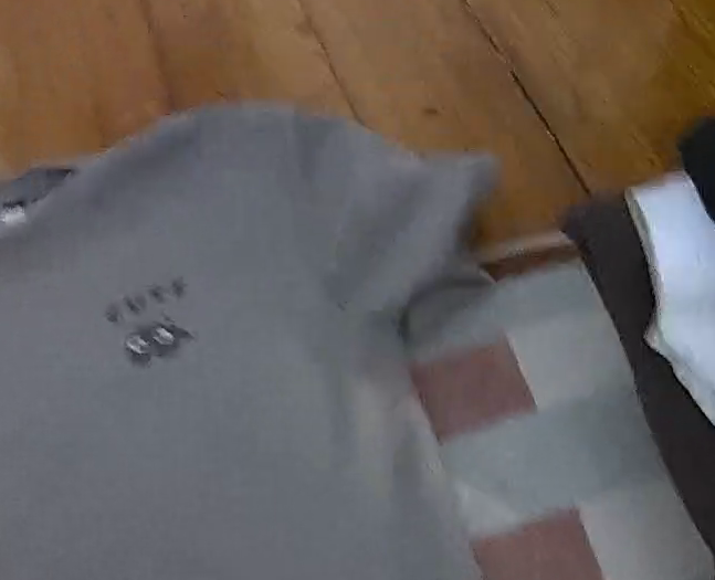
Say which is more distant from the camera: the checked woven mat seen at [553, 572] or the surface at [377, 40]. I think the surface at [377, 40].
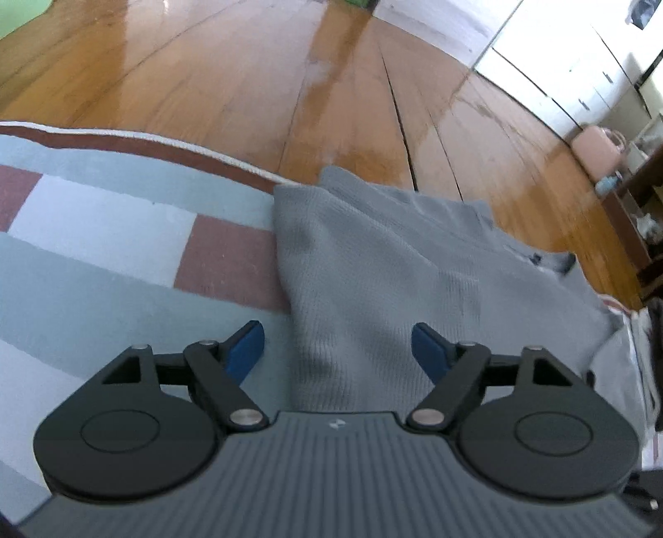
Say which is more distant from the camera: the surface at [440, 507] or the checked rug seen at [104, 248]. I think the checked rug seen at [104, 248].
